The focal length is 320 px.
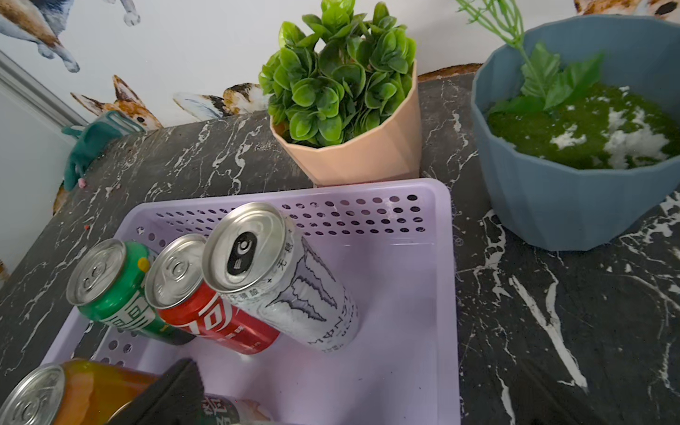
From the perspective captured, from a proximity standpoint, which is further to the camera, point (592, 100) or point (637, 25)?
point (592, 100)

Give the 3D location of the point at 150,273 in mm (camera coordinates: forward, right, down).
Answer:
(251, -144, 42)

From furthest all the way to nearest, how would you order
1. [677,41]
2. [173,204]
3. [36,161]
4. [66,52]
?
[36,161]
[66,52]
[173,204]
[677,41]

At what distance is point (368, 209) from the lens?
0.28m

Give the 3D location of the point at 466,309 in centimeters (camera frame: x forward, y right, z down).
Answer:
(26.3, 10.6, 7.5)

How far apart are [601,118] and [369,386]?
264 millimetres

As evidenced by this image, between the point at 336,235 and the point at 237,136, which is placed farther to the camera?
the point at 237,136

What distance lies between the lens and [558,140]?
0.23 metres

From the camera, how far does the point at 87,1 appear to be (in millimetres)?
456

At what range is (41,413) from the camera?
18.0cm

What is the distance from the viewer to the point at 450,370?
0.576 feet

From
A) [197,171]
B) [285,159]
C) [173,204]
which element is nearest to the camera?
[173,204]

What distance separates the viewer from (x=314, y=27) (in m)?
0.25

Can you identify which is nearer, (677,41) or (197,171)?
(677,41)

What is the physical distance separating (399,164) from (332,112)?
73 millimetres

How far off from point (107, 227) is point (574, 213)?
600 mm

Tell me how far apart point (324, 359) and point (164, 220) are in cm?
23.4

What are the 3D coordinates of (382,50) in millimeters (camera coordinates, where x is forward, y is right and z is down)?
(246, 35, -122)

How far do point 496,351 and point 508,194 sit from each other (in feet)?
0.37

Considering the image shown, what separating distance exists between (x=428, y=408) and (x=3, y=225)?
0.76 metres

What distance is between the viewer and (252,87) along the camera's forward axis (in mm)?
534

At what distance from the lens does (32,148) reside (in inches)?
24.65

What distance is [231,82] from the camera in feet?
1.75
